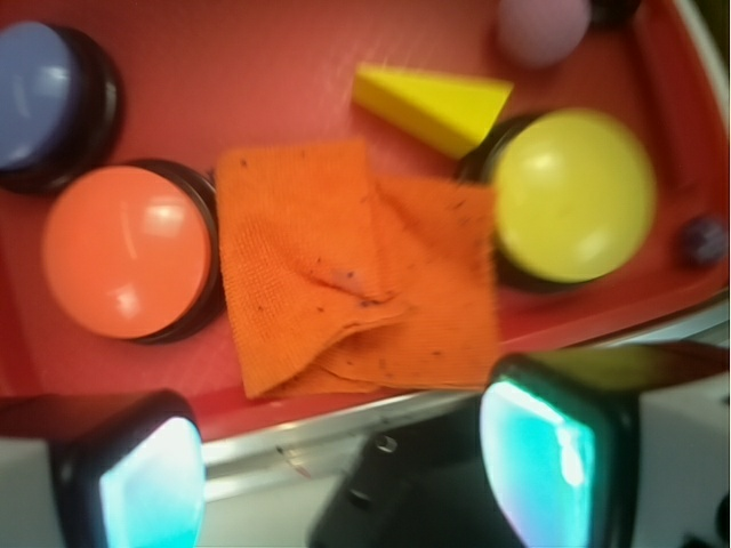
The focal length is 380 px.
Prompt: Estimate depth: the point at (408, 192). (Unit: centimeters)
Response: I'd say 15.7cm.

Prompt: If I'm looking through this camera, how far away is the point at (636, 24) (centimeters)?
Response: 16.7cm or so.

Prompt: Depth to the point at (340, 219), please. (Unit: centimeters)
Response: I'd estimate 15.3cm.

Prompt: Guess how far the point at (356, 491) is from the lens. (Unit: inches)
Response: The depth is 6.3in.

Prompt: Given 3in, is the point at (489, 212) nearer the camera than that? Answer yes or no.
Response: No.

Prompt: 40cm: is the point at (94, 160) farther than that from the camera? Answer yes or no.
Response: No.

